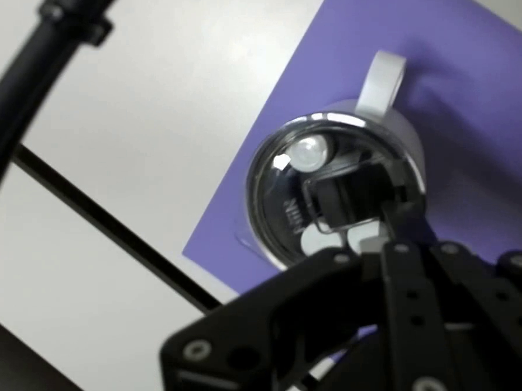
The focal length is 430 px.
Compute the real length of the lid. (Unit: centimeters)
Answer:
8.1
How wide does the hand have to open to take the lid in centimeters?
Answer:
5.6
